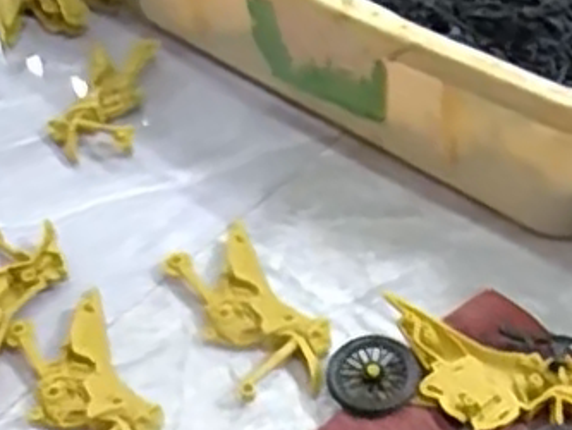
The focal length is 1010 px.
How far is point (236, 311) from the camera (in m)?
0.459
